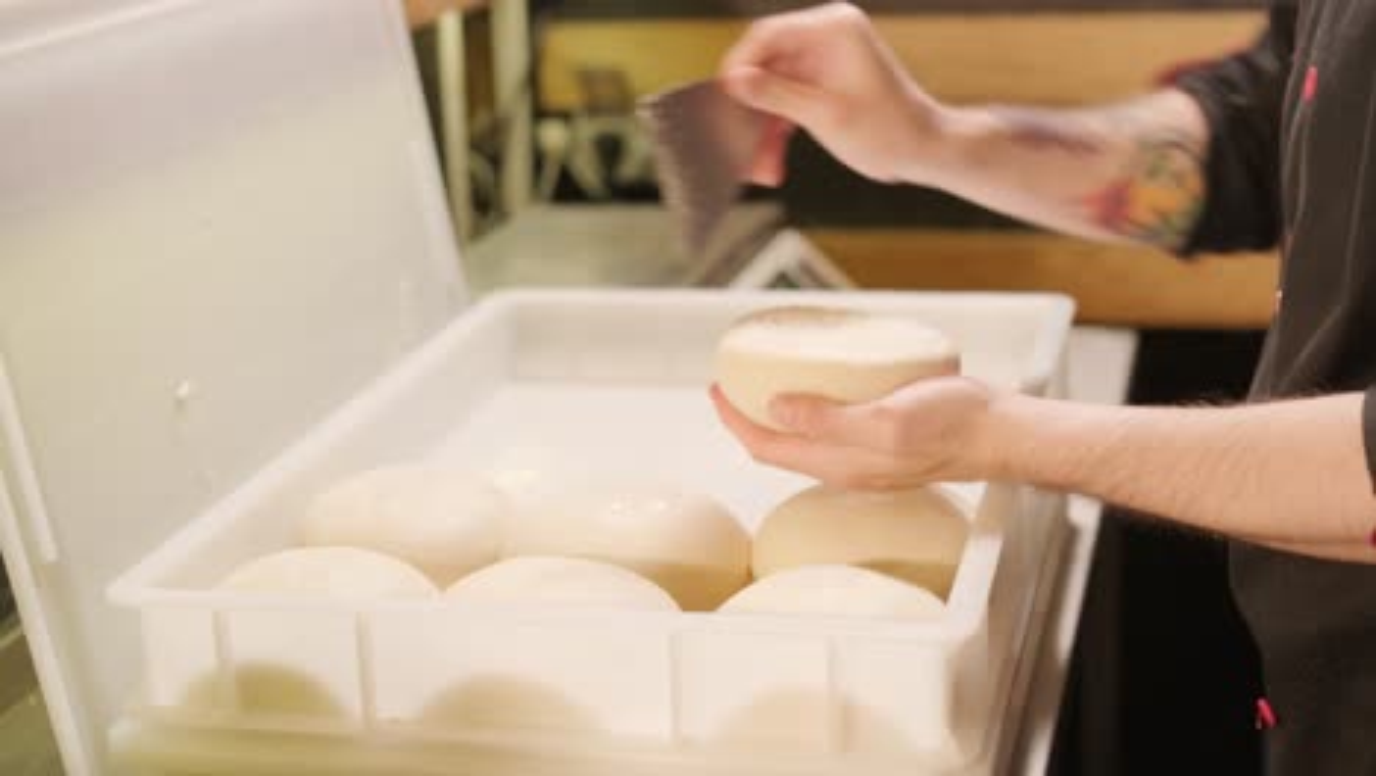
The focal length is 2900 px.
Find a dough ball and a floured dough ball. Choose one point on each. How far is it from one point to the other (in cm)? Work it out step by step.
Dough ball: pixel (642, 536), depth ≈ 158.8 cm
Floured dough ball: pixel (824, 357), depth ≈ 155.5 cm
Gap across the image ≈ 13.9 cm
Depth gap = 158.8 − 155.5 = 3.3 cm
Straight-line distance = √(gap across the image² + depth gap²) = √(13.9² + 3.3²) = 14.3 cm
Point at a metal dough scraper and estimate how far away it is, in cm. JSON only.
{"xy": [701, 154], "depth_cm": 171.6}
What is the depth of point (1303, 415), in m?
1.427
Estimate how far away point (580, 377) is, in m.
1.989
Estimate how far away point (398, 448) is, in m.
1.777
